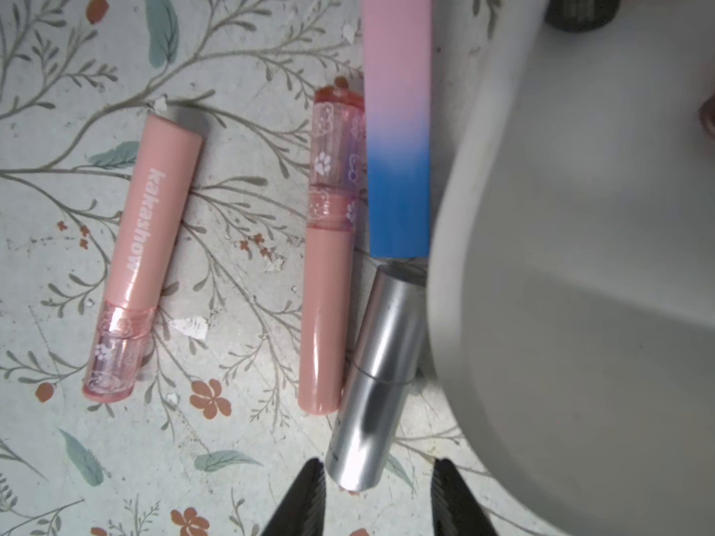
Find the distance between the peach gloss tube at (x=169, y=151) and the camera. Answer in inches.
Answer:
roughly 4.5 inches
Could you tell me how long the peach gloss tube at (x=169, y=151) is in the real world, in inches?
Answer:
roughly 4.2 inches
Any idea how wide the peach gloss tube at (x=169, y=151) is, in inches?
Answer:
roughly 0.8 inches
